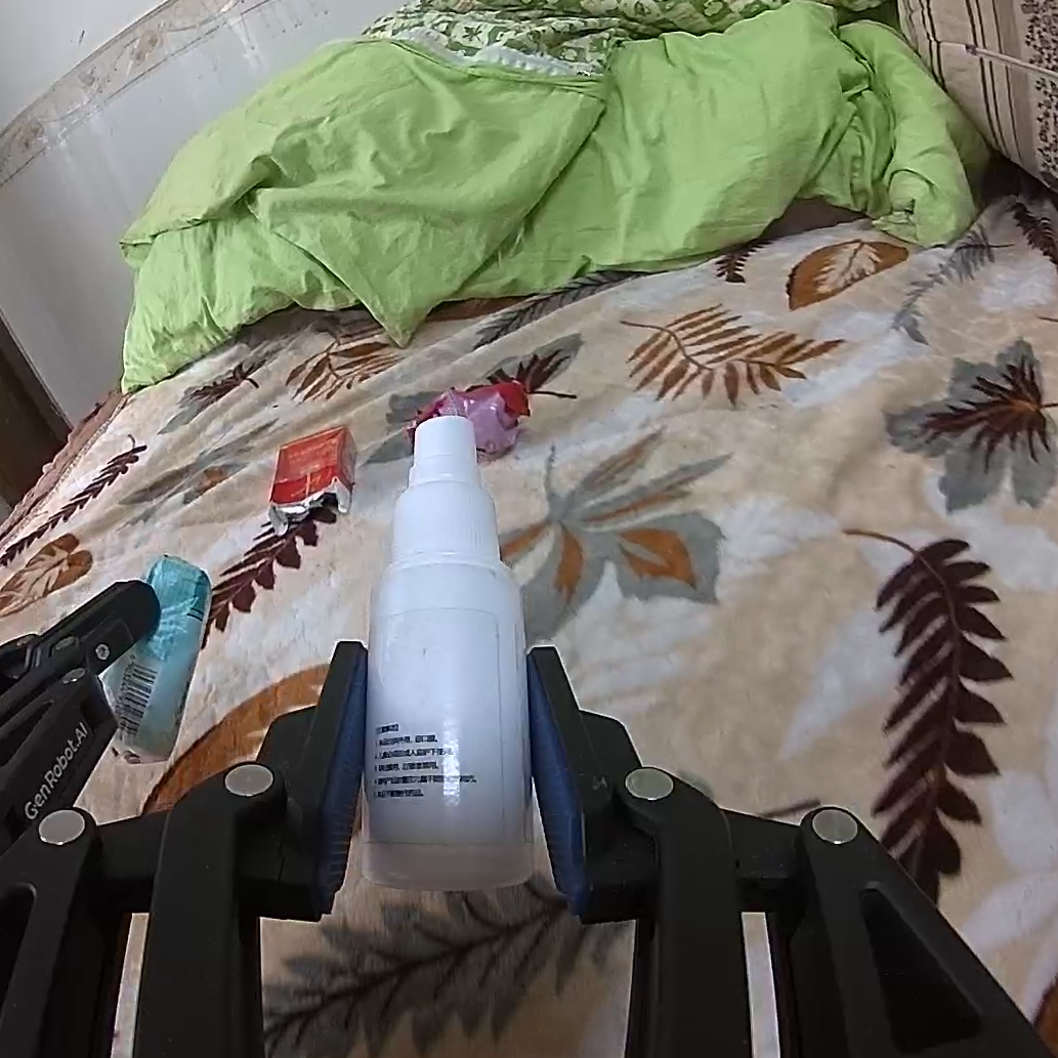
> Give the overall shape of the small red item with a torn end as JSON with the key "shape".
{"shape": "box"}
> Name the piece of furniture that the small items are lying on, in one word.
Bed
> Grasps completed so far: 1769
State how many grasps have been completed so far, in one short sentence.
So far, 1769 grasps have been completed.
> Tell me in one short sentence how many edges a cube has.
A cube has 12 edges.
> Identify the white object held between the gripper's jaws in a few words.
A white plastic bottle
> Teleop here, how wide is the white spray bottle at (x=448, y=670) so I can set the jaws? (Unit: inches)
1.1 inches.
